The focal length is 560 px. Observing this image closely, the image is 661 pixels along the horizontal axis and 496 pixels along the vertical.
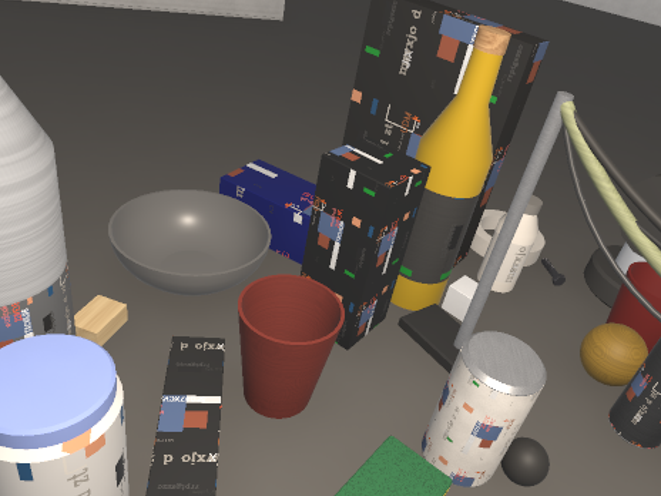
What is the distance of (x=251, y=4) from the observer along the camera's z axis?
5.110ft

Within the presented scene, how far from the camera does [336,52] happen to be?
4.831 feet

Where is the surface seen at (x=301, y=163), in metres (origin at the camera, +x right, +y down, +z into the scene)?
(-0.045, -0.134, 0.903)

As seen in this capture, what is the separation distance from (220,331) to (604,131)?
3.795 ft

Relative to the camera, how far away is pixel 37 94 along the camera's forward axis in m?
0.935

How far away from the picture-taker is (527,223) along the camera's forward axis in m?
0.653

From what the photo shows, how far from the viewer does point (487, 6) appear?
257.0 cm

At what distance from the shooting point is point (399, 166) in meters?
0.503

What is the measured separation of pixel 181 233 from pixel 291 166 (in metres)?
0.273

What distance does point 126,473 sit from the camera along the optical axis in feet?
1.196

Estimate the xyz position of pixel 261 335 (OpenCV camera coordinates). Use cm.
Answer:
(-5.1, 6.5, 42.0)

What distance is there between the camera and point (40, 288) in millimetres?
342

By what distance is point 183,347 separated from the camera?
489mm

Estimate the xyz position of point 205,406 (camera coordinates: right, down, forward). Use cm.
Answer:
(-9.7, 12.4, 44.0)

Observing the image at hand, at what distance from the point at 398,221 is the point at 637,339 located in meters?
0.282
